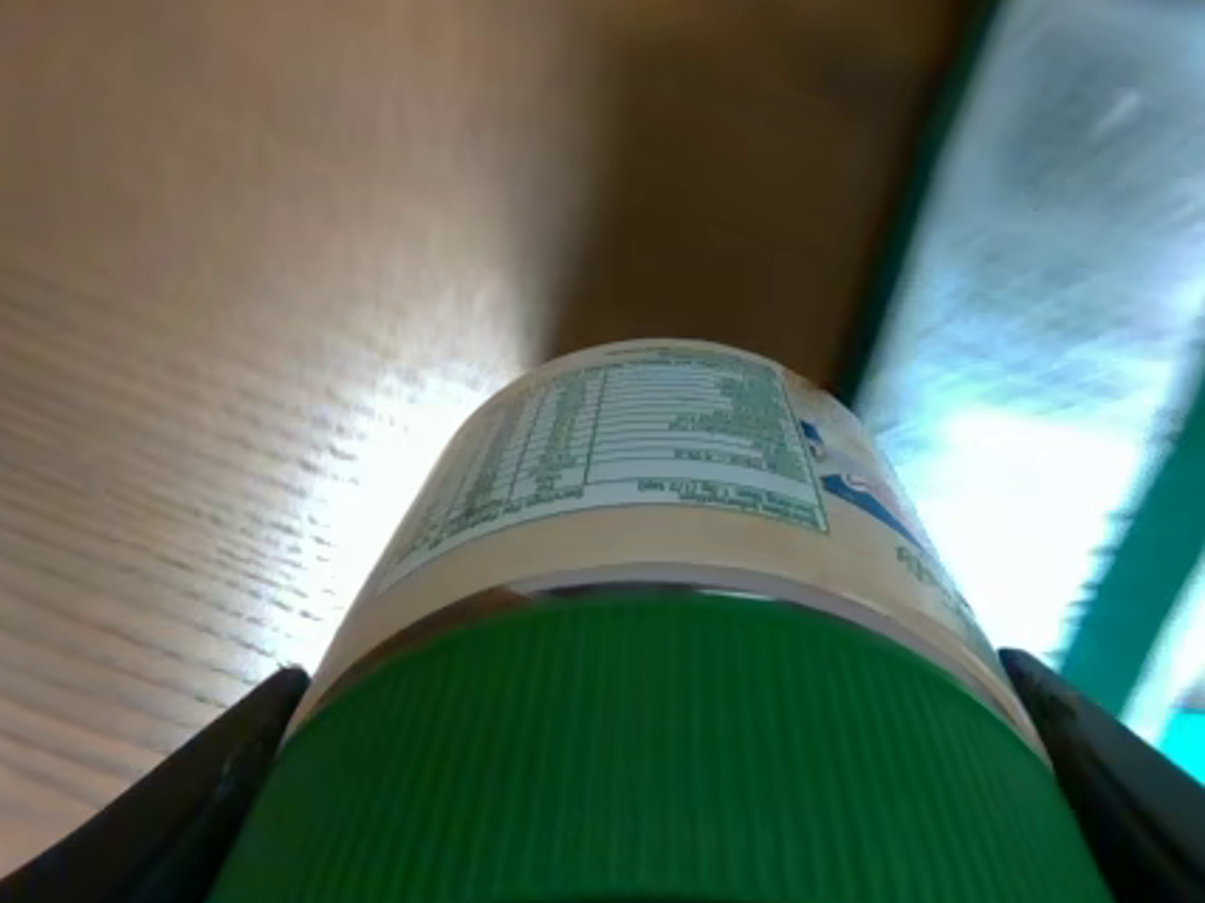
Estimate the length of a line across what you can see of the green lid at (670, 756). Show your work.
Real size ≈ 5.7 cm
Edge pixels: (283, 756), (1034, 756)
Apparent size = 1034 - 283 = 751 px
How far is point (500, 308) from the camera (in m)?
0.158
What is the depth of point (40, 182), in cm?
15.2
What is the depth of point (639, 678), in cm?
6.1
